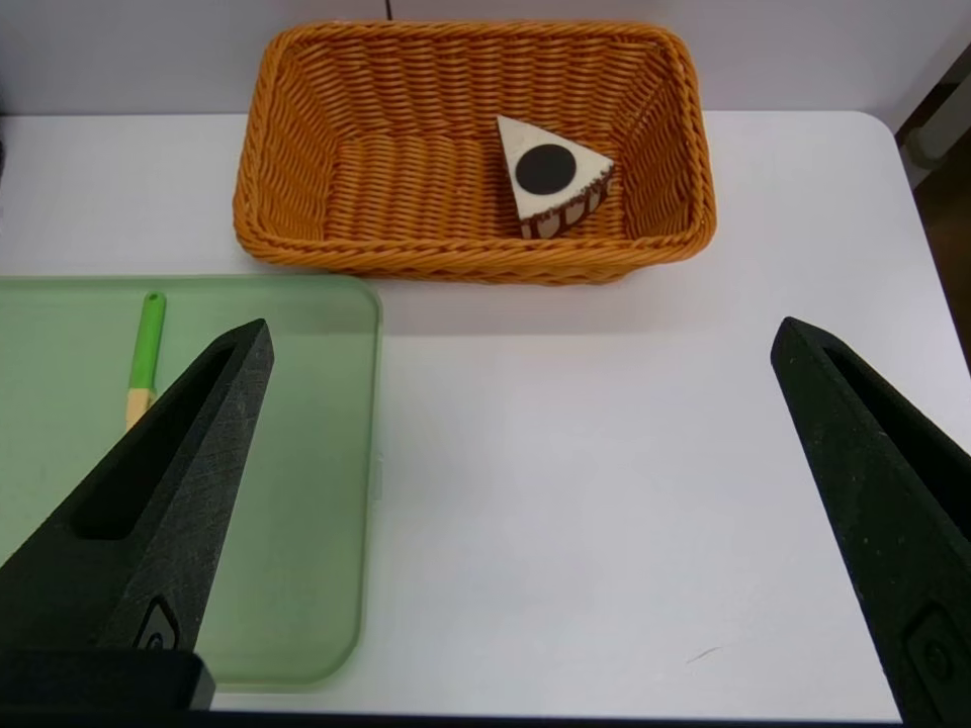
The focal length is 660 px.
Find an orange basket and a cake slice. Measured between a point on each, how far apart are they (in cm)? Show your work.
Orange basket: pixel (374, 193), depth ≈ 50.2 cm
Cake slice: pixel (559, 173), depth ≈ 43.8 cm
Offset in the image plane ≈ 13.2 cm
Depth offset = 50.2 - 43.8 = 6.4 cm
Straight-line distance = √(offset in the image plane² + depth offset²) = √(13.2² + 6.4²) = 14.7 cm
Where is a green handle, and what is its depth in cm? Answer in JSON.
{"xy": [155, 301], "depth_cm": 46.6}
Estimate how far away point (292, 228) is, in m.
0.451
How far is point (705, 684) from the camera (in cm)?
37.1
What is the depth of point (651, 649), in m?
0.379
